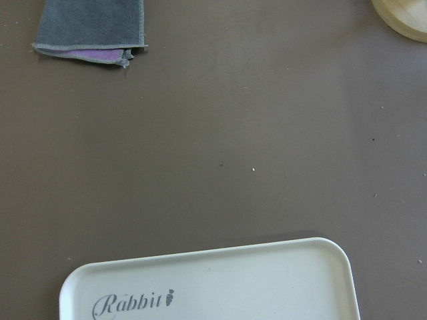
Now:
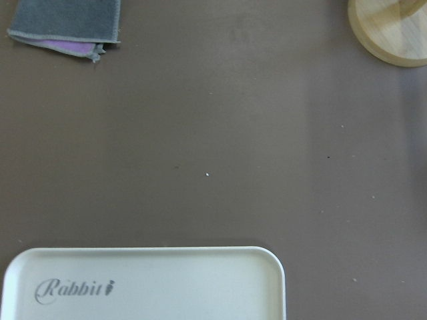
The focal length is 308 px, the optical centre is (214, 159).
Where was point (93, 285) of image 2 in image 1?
[152, 297]
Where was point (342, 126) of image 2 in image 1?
[382, 106]
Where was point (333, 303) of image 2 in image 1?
[400, 286]
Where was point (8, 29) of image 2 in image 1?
[33, 43]
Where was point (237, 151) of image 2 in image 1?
[281, 143]
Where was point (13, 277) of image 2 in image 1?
[68, 296]
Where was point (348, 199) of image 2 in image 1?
[399, 178]
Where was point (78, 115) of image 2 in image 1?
[114, 123]
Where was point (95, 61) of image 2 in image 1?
[125, 67]
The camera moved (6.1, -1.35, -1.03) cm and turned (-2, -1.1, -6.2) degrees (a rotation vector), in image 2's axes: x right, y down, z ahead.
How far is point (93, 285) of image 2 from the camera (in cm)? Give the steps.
Match in image 1: (152, 297)
Lens distortion: small
Without the rotation = (152, 297) rotated by (2, 1.1, 6.2) degrees = (145, 277)
Parallax in x = 145 - 93 = 52 px
Pixels from centre = 145 - 214 = -69 px
Depth = (focal length * move right - pixels from centre * move ahead) / parallax = (308 * 6.1 - (-69) * (-1.03)) / 52 = (1878.8 - 71.07) / 52 = 1807.73 / 52 = 34.8 cm
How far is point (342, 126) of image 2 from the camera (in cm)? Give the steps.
Match in image 1: (382, 106)
Lens distortion: small
Without the rotation = (382, 106) rotated by (2, 1.1, 6.2) degrees = (396, 113)
Parallax in x = 396 - 342 = 54 px
Pixels from centre = 396 - 214 = 182 px
Depth = (focal length * move right - pixels from centre * move ahead) / parallax = (308 * 6.1 - 182 * (-1.03)) / 54 = (1878.8 - (-187.46)) / 54 = 2066.26 / 54 = 38.3 cm
